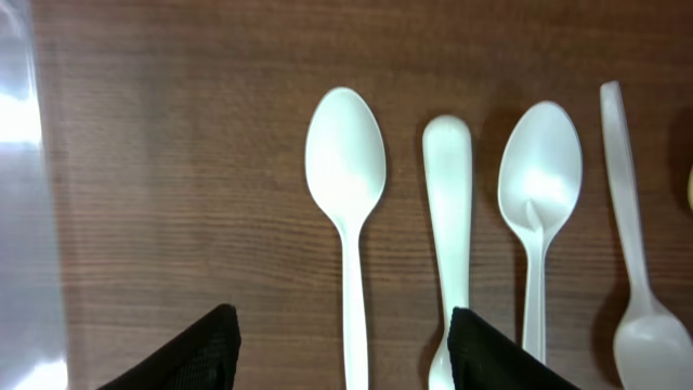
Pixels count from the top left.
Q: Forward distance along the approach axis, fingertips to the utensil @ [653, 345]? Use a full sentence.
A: Ignoring sideways offset, the utensil @ [653, 345] is ahead of the fingertips along the tool axis by 2.0 in.
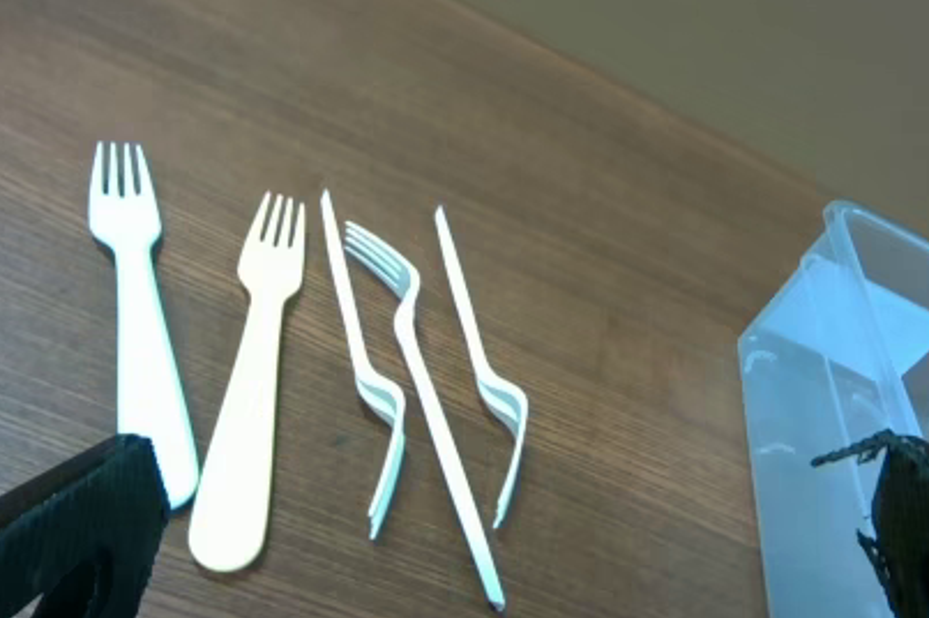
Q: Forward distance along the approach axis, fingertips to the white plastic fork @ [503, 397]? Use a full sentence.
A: Ignoring sideways offset, the white plastic fork @ [503, 397] is ahead of the fingertips along the tool axis by 6.9 in.
